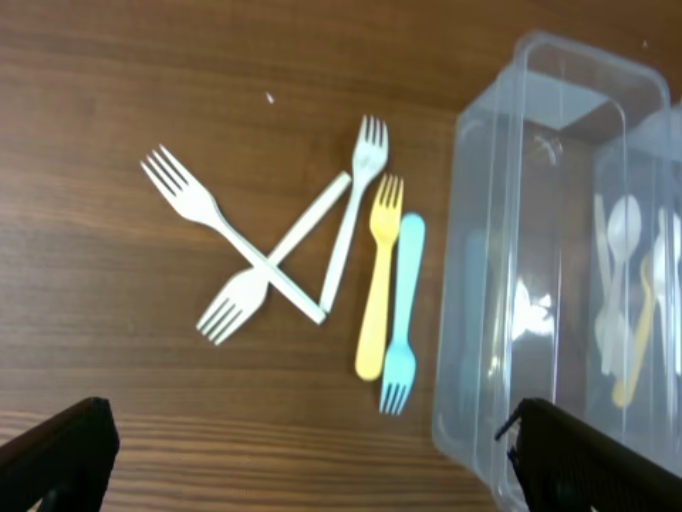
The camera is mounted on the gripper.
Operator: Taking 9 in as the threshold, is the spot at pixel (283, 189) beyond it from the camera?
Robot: Yes
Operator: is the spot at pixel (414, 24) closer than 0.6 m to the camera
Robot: Yes
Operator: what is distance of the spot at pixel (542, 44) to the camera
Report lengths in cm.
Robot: About 33.0 cm
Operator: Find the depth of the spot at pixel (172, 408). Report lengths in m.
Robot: About 0.308 m
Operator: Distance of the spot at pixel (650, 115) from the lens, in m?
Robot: About 0.382 m
